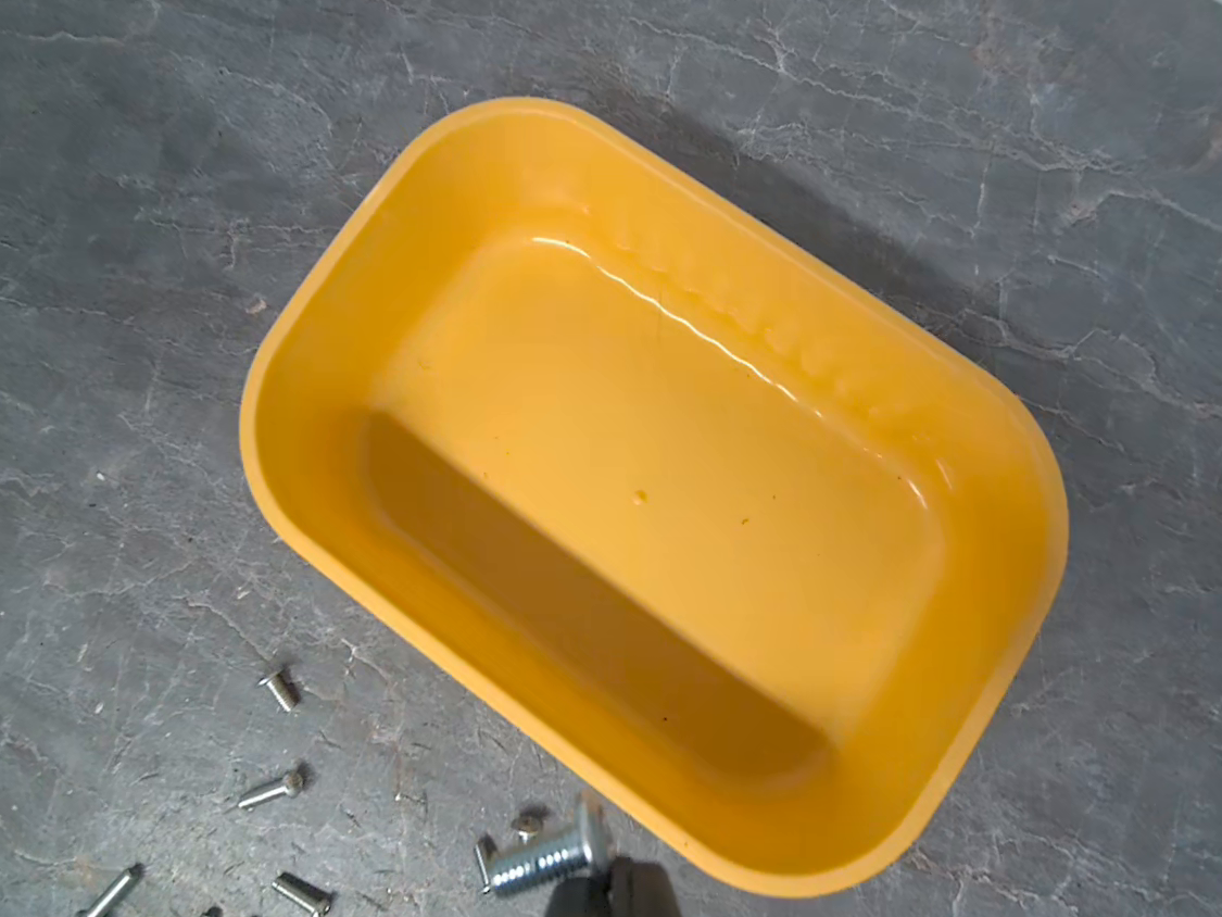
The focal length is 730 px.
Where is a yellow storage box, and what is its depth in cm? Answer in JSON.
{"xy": [654, 424], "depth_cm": 29.3}
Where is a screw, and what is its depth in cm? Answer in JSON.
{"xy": [543, 856], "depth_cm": 25.9}
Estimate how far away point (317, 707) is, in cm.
28.3
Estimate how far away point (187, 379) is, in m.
0.305
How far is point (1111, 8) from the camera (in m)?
0.321
